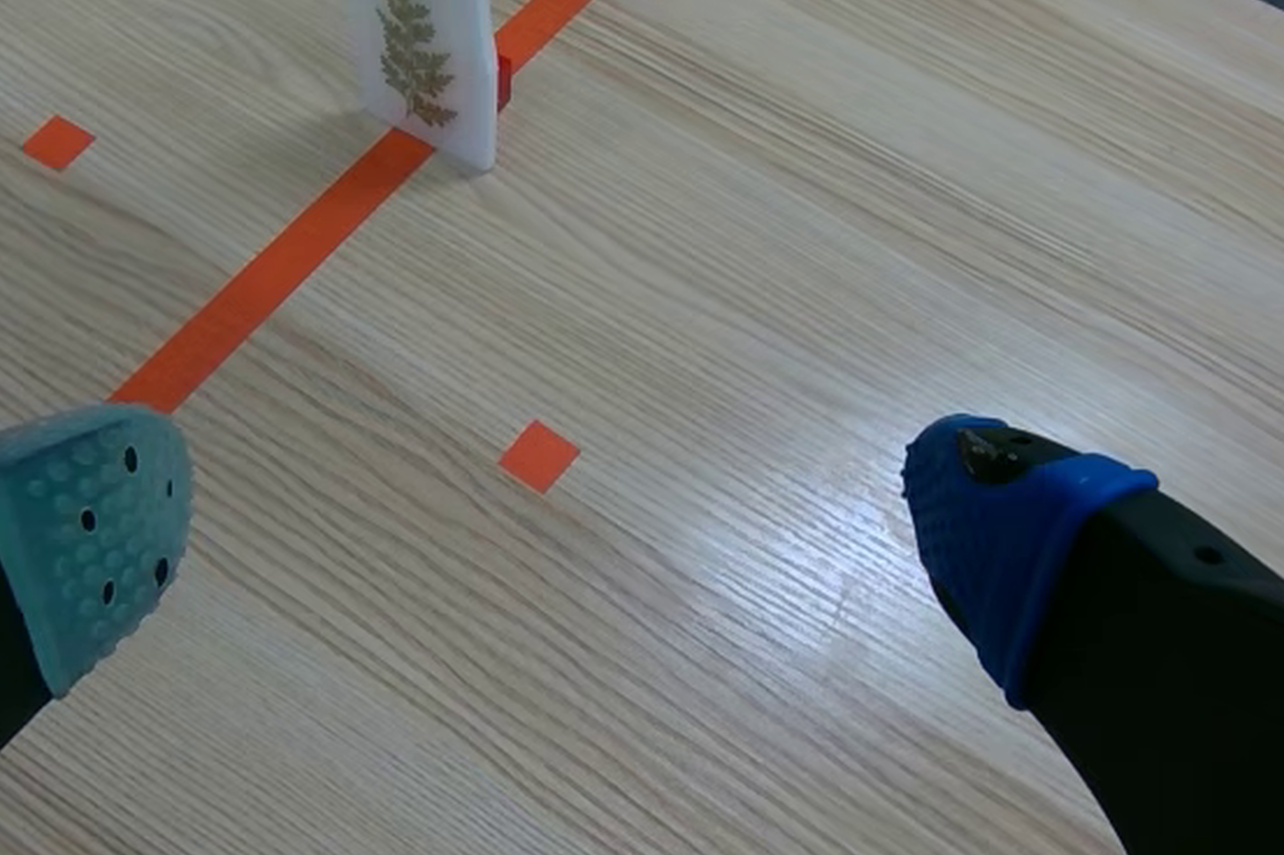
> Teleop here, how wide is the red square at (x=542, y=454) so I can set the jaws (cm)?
approx. 2.0 cm
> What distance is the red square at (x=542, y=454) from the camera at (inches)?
approx. 11.9 in
